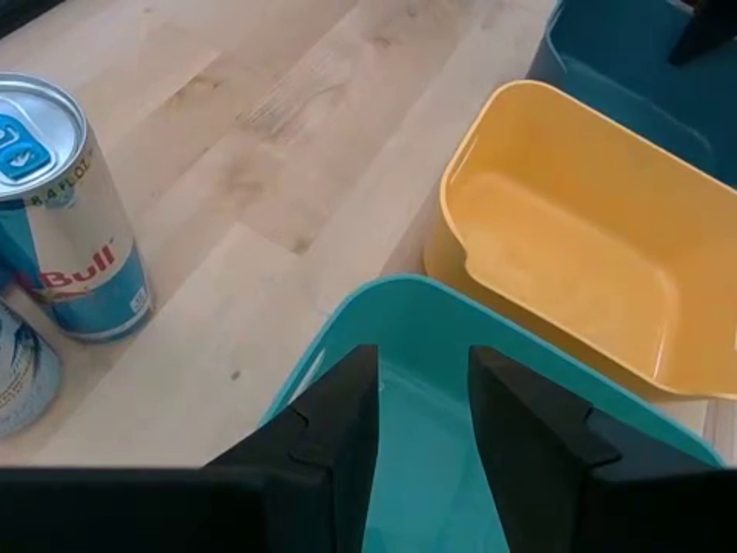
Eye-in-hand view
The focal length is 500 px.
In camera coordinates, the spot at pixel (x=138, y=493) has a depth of 4 cm.
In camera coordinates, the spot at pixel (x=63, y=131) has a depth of 17 cm.
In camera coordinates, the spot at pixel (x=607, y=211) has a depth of 35 cm.
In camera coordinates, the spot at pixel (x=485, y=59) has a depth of 44 cm.
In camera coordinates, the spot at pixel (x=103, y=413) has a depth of 25 cm.
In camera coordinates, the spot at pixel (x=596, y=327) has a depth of 33 cm.
